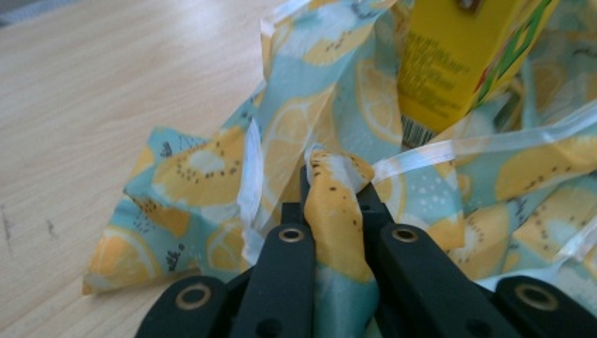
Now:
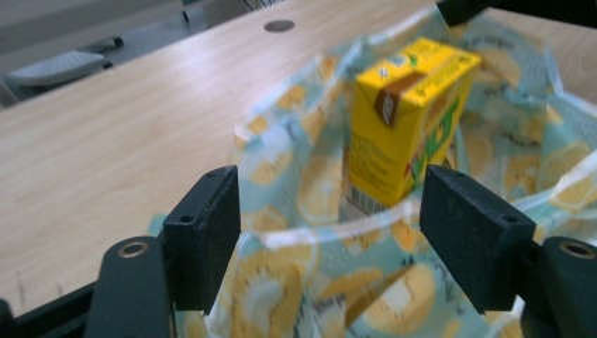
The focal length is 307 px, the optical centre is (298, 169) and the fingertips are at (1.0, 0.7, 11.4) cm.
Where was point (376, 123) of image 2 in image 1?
[449, 11]
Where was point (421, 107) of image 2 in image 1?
out of view
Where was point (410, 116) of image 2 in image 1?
out of view
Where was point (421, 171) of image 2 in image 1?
[487, 92]
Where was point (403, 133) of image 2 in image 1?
[492, 17]
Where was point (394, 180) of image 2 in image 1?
[460, 96]
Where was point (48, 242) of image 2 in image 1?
[36, 174]
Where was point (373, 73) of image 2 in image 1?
out of view
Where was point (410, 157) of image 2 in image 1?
[491, 58]
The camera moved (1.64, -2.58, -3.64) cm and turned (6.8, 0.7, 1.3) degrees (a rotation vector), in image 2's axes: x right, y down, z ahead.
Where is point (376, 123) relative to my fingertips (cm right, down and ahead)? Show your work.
Match in image 1: (449, 11)
Lens distortion: small
With the camera's turn undone = (449, 11) rotated by (-6.8, -0.7, -1.3) degrees = (434, 52)
Shift in y = 52 − 123 = -71 px
Pixels from centre = 52 − 169 = -117 px
Depth = (focal length × move down − pixels from centre × move ahead) / shift = (307 × (-2.58) − (-117) × (-3.64)) / (-71) = (-792.06 − 425.88) / (-71) = -1217.94 / (-71) = 17.2 cm
Right of the camera = (x − centre x) × depth / focal length = (376 − 298) × 17.2 / 307 = 4.4 cm
Down from the camera = (y − centre y) × depth / focal length = (123 − 169) × 17.2 / 307 = -2.6 cm
From the fingertips = (right, down, depth) − fingertips = (4.4, -2.6, 17.2) − (1.0, 0.7, 11.4) = (3.4, -3.3, 5.8) cm
Between the fingers? no
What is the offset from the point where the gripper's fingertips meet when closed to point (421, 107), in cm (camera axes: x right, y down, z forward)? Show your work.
Match in image 1: out of view, so can't triangulate
Depth ≈ 14.6 cm
Right of the camera = (x − centre x) × depth / focal length = (421 − 298) × 14.6 / 307 = 5.8 cm
Down from the camera = (y − centre y) × depth / focal length = (107 − 169) × 14.6 / 307 = -2.9 cm
From the fingertips = (right, down, depth) − fingertips = (5.8, -2.9, 14.6) − (1.0, 0.7, 11.4) = (4.8, -3.6, 3.2) cm
Between the fingers? no
